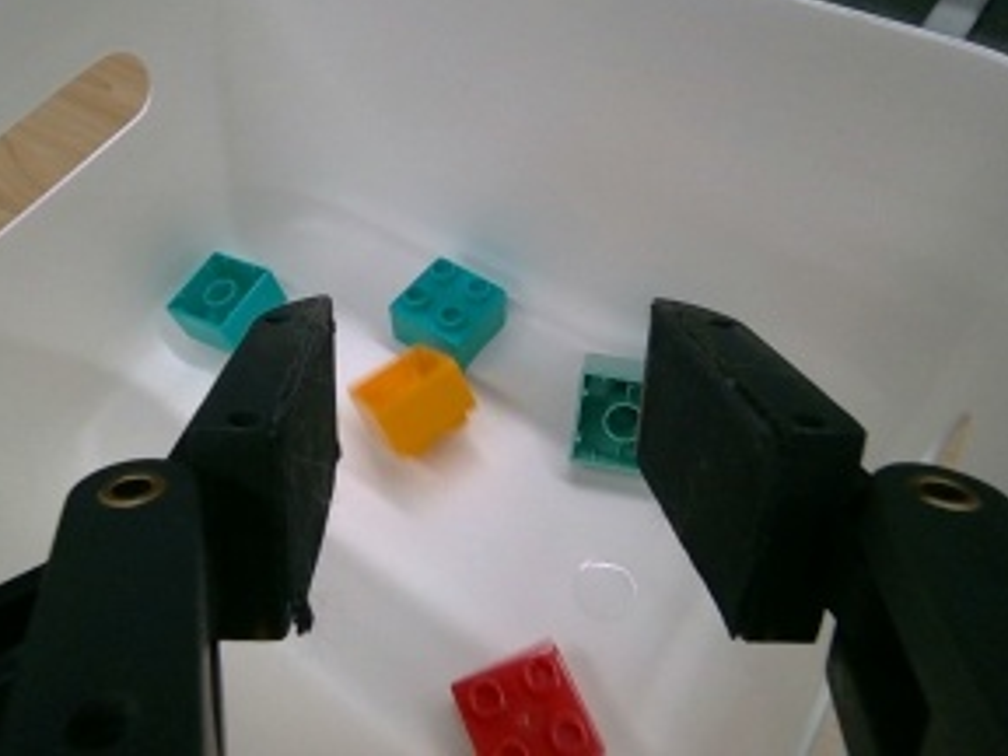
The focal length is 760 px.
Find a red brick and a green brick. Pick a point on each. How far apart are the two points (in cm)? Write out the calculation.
Red brick: at (526, 705), depth ≈ 20.5 cm
Green brick: at (607, 418), depth ≈ 24.6 cm
Offset across the image ≈ 8.0 cm
Depth offset = 24.6 - 20.5 = 4.1 cm
Total distance = sqrt(offset across the image^2 + depth offset^2) = sqrt(8.0^2 + 4.1^2) = 9.0 cm
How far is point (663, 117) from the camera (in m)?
0.20
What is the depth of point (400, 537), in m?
0.25
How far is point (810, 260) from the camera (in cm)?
20.2
